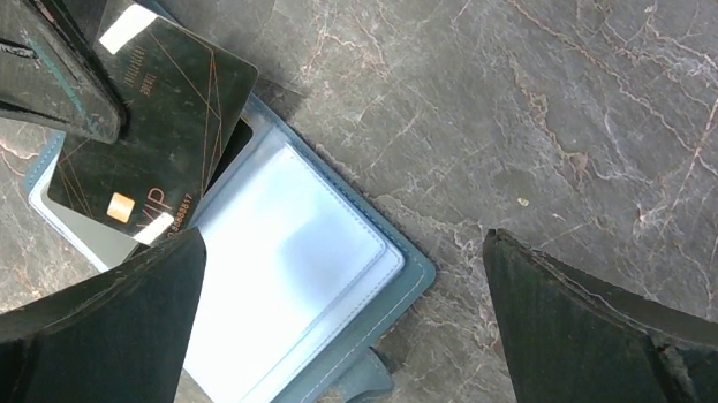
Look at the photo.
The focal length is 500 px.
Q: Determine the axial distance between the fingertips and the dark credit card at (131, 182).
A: 35 mm
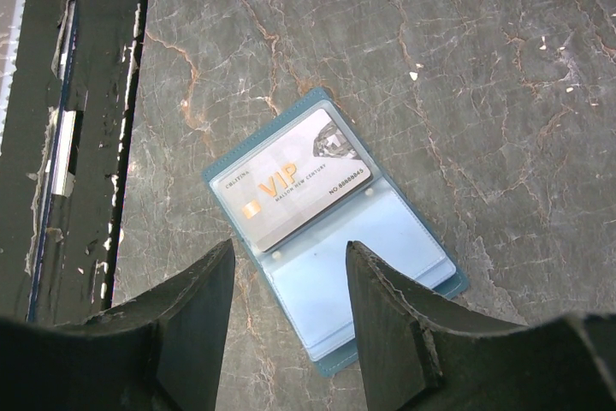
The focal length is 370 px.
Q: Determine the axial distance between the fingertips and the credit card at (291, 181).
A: 79 mm
